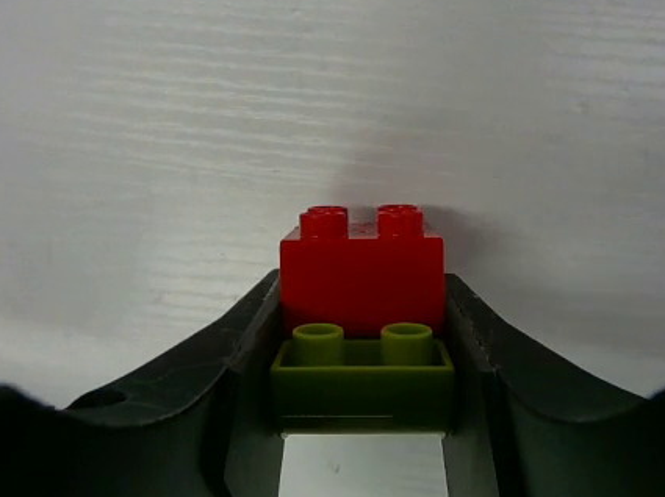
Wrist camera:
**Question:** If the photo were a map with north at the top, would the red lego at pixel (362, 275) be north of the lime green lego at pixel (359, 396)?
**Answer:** yes

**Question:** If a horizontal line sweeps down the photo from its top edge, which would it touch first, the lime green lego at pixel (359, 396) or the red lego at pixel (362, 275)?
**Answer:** the red lego

